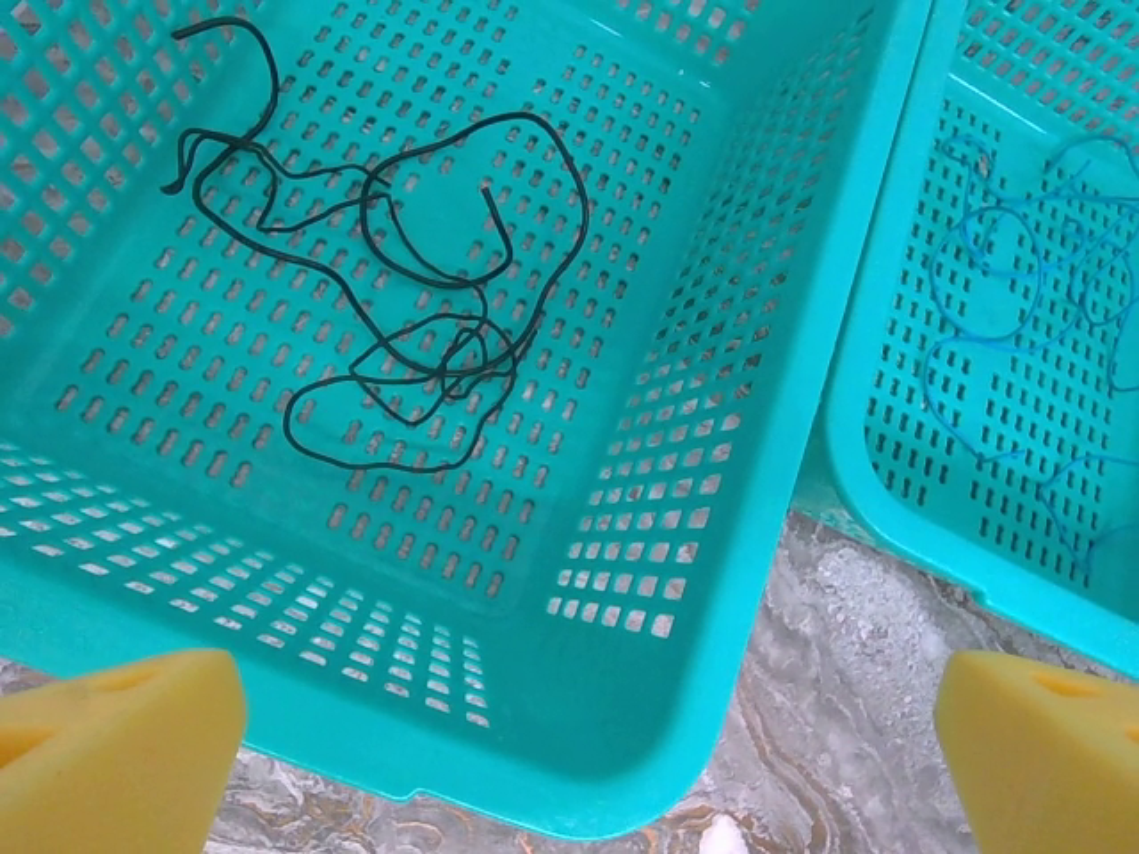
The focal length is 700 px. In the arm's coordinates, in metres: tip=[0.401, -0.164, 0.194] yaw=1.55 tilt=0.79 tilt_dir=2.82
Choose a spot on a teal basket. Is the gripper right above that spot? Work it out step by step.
Teal basket: at (504, 636)
Where the gripper would land: (468, 664)
Error right in the image ≈ 0.018 m
Error up in the image ≈ 0.008 m
Image right, in the arm's axes = (cos(yaw), sin(yaw)) = (cos(1.55), sin(1.55)) = (0.021, 1.000)
Image up, in the arm's axes = (-sin(yaw), cos(yaw)) = (-1.000, 0.021)
Move = error right × image right + error up × image up = 0.018 × (0.021, 1.000) + 0.008 × (-1.000, 0.021) = (-0.008, 0.018) m
Goal = tip + move = (0.401, -0.164) + (-0.008, 0.018) = (0.393, -0.146) m
Length of the move = √((-0.008)² + 0.018²) = 0.01970 m
Lined up (within 0.02 m)? 0.01970 < 0.02, so yes
